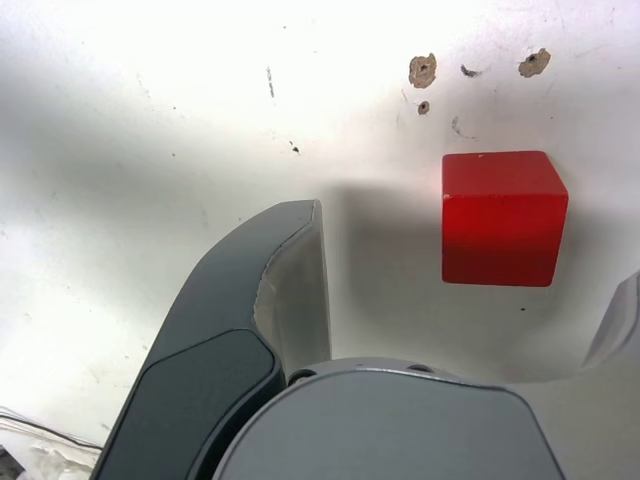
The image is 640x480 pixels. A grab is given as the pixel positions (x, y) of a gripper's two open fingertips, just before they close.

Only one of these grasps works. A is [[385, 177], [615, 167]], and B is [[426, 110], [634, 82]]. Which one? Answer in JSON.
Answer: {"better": "A", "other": "misses"}

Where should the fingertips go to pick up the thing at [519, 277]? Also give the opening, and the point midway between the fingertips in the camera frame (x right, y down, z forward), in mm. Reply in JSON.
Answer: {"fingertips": [[413, 207], [572, 202]], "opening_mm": 62, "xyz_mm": [72, -15, 163]}

